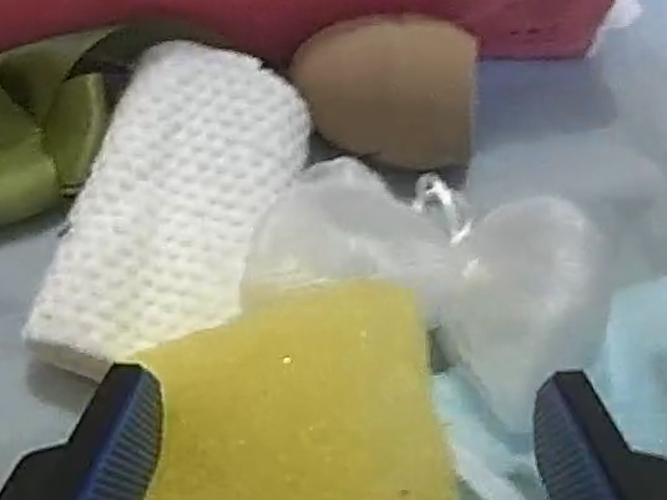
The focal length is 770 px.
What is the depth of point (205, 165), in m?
0.164
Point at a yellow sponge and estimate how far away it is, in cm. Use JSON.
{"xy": [307, 491], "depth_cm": 10.5}
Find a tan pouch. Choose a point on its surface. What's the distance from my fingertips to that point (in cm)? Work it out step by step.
Where the fingertips would meet: pixel (339, 384), depth ≈ 13.1 cm
Tan pouch: pixel (394, 89), depth ≈ 18.2 cm
Forward = object depth − fingertip depth = 18.2 − 13.1 = 5.1 cm
Right of the fingertips ≈ 1.3 cm
Down from the fingertips ≈ -5.8 cm
Total distance = √(forward² + right² + down²) = √(5.1² + 1.3² + (-5.8)²) = 7.8 cm
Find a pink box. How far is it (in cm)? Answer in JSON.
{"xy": [148, 0], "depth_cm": 17.4}
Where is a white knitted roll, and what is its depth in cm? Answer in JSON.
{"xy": [176, 226], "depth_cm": 15.4}
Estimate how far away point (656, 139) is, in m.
0.223
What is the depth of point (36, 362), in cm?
15.0
